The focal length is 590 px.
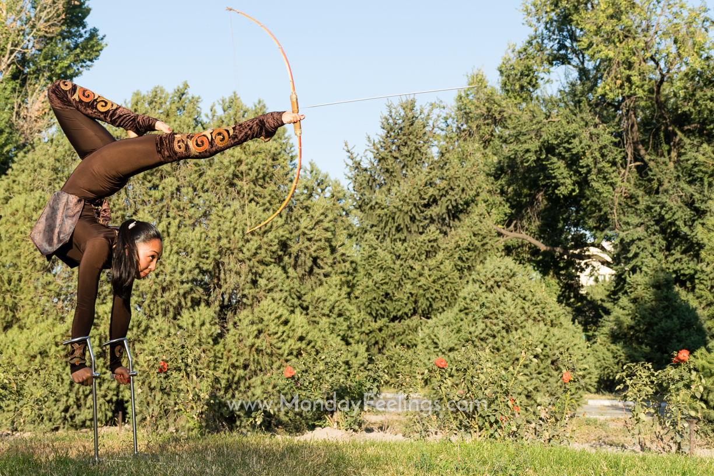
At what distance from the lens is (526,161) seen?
67.9ft

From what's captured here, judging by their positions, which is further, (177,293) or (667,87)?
(667,87)

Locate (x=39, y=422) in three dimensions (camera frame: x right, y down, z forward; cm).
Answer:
(-475, 276, 880)

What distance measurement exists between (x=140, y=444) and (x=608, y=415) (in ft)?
32.4

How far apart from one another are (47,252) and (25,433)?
635 centimetres

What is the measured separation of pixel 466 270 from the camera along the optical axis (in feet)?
43.5

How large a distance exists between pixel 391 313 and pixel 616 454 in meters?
7.51

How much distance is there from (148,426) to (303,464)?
4367mm

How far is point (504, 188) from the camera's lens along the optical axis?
76.8 ft

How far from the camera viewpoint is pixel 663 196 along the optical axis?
17.8 m

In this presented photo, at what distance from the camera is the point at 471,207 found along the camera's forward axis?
13.9 metres

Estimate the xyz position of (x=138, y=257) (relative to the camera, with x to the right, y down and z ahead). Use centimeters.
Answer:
(-148, 13, 399)

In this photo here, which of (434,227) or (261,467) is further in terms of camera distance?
(434,227)

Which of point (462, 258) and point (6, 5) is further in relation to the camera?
point (6, 5)

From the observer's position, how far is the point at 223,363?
8.37 m

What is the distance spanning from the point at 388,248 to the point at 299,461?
8.87 meters

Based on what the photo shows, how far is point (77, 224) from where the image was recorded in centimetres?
392

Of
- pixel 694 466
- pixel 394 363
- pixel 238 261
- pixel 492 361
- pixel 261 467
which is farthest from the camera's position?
pixel 394 363

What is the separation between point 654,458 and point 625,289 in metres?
12.8

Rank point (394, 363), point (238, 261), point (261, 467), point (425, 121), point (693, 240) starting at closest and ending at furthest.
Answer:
1. point (261, 467)
2. point (238, 261)
3. point (394, 363)
4. point (425, 121)
5. point (693, 240)

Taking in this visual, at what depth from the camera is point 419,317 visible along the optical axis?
13.1 meters

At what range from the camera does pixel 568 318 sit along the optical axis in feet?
33.4

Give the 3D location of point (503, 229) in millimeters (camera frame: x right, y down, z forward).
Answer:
(5635, -326, 22703)
